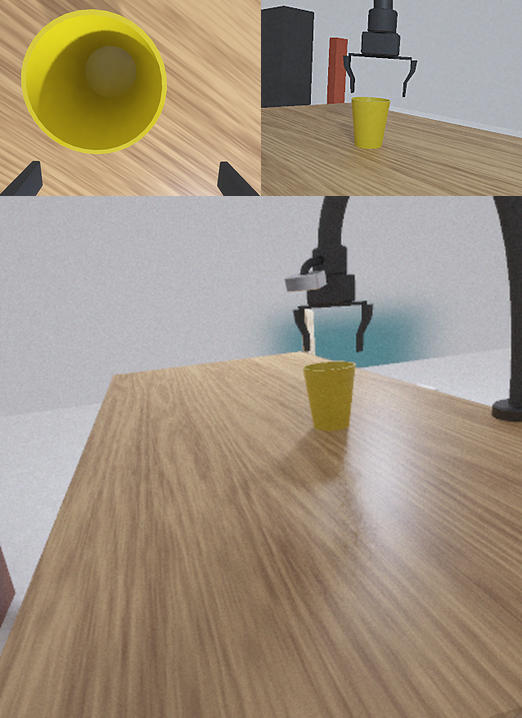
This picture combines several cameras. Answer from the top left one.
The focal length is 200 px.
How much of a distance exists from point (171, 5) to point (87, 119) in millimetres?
148

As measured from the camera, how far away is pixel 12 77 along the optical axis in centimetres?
23.4

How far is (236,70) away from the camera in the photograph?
0.231 meters

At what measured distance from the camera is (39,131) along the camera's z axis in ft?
0.815

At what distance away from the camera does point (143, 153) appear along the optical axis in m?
0.254

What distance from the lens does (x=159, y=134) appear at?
0.814 feet

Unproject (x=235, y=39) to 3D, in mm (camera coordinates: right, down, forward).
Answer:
(116, -64, 224)

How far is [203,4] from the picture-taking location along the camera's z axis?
0.712ft

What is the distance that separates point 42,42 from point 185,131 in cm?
18.7

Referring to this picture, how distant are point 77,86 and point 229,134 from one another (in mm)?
188

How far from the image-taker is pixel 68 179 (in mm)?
262

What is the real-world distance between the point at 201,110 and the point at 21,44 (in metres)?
0.219

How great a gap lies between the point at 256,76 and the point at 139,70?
0.138 m

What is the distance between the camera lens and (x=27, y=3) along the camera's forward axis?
0.714 ft

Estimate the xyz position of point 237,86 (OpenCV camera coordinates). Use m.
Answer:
(0.123, -0.013, 0.235)

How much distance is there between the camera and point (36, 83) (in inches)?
5.44

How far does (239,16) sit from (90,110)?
0.612ft

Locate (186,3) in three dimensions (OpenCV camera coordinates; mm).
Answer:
(59, -100, 217)
